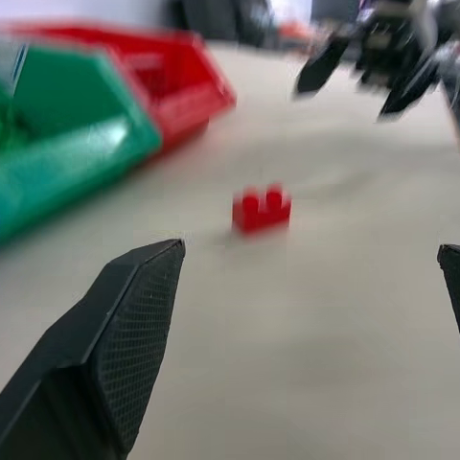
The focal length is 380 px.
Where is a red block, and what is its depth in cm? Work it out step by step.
Position in the image: (258, 213)
Edge pixels: (232, 214), (291, 205)
Apparent span = sqrt((291 - 232)^2 + (214 - 205)^2) = 60 px
Actual span ≈ 3.5 cm
Depth = focal length * actual span / apparent span = 380 * 3.5 / 60 = 22.2 cm
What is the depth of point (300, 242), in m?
0.226
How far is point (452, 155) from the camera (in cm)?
37.0
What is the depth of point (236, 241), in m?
0.222
